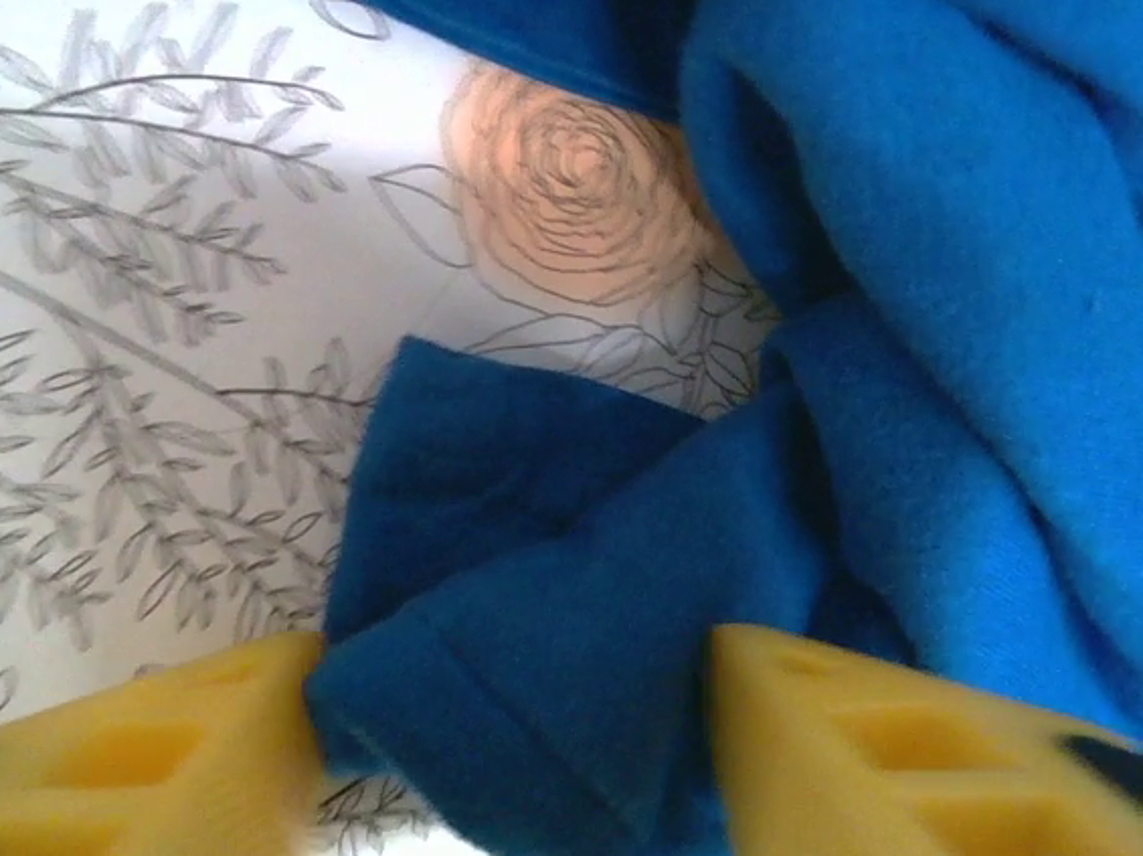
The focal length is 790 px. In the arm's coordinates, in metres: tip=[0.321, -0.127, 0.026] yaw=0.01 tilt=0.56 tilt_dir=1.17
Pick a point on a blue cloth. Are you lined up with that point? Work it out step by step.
Blue cloth: at (897, 69)
Where the gripper would land: (517, 662)
Gap right in the image: about 0.032 m
Gap up in the image: about 0.063 m
Image right, in the arm's axes = (cos(yaw), sin(yaw)) = (cos(0.01), sin(0.01)) = (1.000, 0.010)
Image up, in the arm's axes = (-sin(yaw), cos(yaw)) = (-0.010, 1.000)
Move = gap right * image right + gap up * image up = 0.032 * (1.000, 0.010) + 0.063 * (-0.010, 1.000) = (0.031, 0.063) m
Target = tip + move = (0.321, -0.127) + (0.031, 0.063) = (0.352, -0.064) m
Distance to move = sqrt(0.031^2 + 0.063^2) = 0.070 m
Lined up (within 0.02 m)? 0.070 >= 0.02, so no
